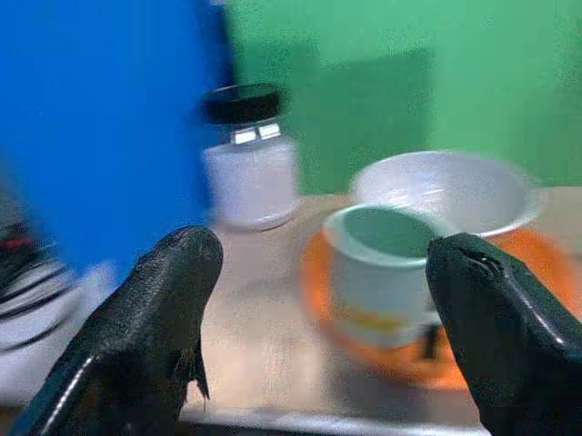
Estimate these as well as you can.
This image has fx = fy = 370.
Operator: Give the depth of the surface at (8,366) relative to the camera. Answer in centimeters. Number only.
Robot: 30.4
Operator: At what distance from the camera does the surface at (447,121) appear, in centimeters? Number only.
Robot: 45.5
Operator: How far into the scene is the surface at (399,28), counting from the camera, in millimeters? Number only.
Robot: 411
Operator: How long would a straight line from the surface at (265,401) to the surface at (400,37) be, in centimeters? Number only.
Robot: 39.3
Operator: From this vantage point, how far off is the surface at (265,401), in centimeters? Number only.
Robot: 25.6
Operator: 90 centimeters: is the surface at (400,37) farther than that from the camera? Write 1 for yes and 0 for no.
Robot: 0
